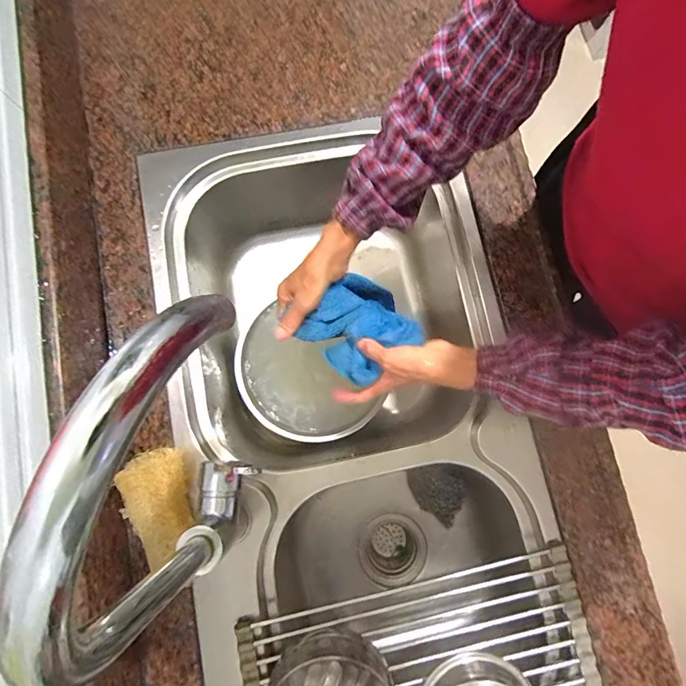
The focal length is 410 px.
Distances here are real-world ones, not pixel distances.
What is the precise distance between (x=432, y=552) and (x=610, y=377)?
1.474 feet

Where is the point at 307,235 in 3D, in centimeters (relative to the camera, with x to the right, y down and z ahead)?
(-6.2, -19.5, 72.9)

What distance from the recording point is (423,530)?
66.4 cm

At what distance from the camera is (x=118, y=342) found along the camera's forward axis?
0.505 meters

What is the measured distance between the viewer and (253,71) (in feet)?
1.798

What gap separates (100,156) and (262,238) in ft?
0.829

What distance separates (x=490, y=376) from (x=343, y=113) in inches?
15.92

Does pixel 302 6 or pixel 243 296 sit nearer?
pixel 302 6

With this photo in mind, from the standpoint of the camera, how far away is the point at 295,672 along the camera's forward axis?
40.5 cm

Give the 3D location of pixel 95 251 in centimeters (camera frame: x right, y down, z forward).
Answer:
(-30.8, -11.6, 51.5)

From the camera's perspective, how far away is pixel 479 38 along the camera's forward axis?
29.6 cm

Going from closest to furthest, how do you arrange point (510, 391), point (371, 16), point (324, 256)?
point (510, 391) < point (324, 256) < point (371, 16)

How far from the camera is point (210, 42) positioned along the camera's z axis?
55.2 cm

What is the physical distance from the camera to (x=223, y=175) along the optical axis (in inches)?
21.68

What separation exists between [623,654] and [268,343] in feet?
1.928

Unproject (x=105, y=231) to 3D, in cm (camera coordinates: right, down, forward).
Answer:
(-29.7, -14.1, 51.5)

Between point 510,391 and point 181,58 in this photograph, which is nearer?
point 510,391

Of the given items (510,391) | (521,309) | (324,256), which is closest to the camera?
(510,391)

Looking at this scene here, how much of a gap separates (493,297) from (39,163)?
0.539 meters

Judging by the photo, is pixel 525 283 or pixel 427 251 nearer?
pixel 525 283

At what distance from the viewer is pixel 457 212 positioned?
20.96 inches

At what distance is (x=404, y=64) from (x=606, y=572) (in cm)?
69.5

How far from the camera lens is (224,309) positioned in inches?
8.69
